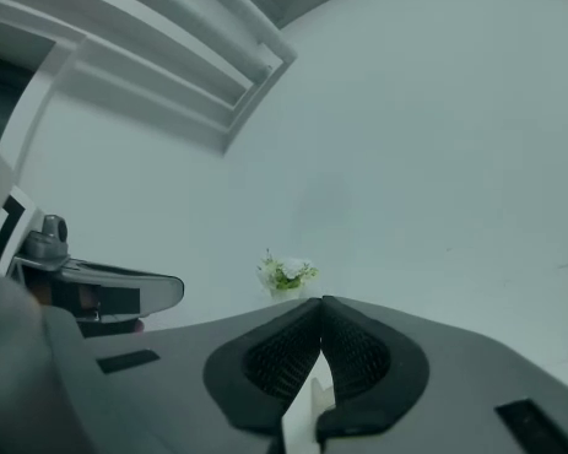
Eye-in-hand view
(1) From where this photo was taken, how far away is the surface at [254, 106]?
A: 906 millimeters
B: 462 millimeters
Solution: A
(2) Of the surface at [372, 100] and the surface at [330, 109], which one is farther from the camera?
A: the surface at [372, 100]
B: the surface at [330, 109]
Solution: B
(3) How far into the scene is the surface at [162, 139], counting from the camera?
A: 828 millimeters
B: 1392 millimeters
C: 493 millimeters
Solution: A
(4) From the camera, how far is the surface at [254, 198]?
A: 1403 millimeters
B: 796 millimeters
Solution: B
